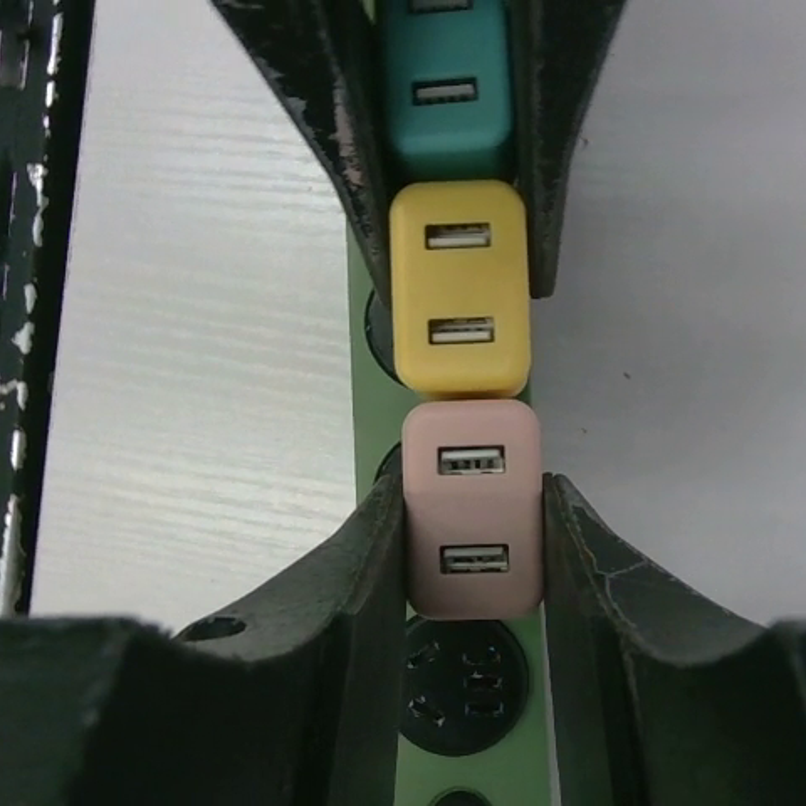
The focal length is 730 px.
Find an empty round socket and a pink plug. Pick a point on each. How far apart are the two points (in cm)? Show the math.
Empty round socket: at (465, 672), depth ≈ 17.8 cm
Pink plug: at (474, 521), depth ≈ 13.2 cm
Offset across the image ≈ 4.4 cm
Depth offset = 17.8 - 13.2 = 4.6 cm
Total distance = sqrt(offset across the image^2 + depth offset^2) = sqrt(4.4^2 + 4.6^2) = 6.4 cm
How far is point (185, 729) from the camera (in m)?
0.040
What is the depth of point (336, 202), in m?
0.217
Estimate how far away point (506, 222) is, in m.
0.136
